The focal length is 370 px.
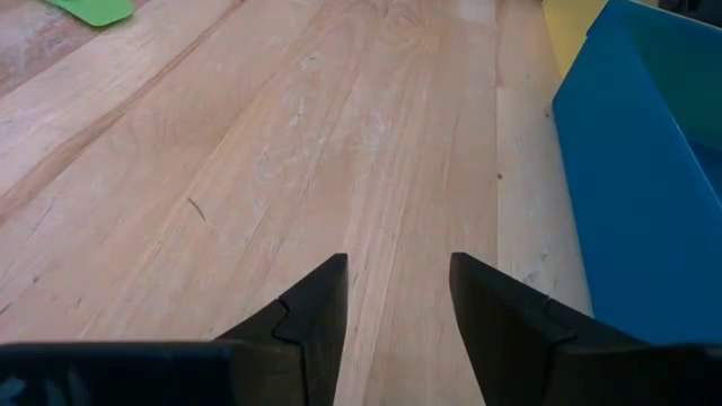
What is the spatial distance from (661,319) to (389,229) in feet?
0.337

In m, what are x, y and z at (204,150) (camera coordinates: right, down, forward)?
(-0.072, -0.025, 0.167)

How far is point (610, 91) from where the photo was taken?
188mm

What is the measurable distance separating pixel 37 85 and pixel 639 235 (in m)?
0.268

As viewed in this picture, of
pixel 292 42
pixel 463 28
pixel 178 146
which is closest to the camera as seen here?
pixel 178 146

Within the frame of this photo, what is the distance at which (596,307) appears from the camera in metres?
0.161

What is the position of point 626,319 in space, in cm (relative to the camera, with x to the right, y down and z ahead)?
(10.2, 4.4, 14.1)

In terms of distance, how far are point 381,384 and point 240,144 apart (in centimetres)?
12.1

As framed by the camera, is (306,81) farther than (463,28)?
No

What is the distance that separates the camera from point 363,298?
143 mm

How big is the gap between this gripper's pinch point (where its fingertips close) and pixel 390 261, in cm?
4.6

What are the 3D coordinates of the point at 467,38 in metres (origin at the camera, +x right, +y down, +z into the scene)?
(0.084, -0.135, 0.296)

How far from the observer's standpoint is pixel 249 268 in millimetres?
139

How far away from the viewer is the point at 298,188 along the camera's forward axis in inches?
6.55

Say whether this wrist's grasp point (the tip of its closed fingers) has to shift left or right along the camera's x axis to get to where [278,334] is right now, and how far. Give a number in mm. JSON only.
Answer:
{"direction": "left", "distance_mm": 25}

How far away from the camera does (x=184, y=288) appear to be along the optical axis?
129 millimetres

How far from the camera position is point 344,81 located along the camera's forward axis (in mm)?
223

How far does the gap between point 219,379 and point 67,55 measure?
0.717 feet

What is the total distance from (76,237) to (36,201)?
23 millimetres

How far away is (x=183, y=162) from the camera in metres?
0.160

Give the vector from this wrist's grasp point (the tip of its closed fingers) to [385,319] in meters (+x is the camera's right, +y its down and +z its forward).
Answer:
(-0.002, 0.025, 0.030)

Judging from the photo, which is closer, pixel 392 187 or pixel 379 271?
pixel 379 271

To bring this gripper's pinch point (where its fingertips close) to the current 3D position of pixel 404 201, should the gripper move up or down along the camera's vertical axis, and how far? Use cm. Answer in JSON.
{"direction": "up", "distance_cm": 2.1}

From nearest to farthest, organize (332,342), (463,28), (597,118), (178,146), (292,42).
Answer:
(332,342) < (178,146) < (597,118) < (292,42) < (463,28)

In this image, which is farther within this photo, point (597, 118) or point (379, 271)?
point (597, 118)

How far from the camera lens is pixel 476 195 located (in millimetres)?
190

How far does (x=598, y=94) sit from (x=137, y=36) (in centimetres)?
25.7
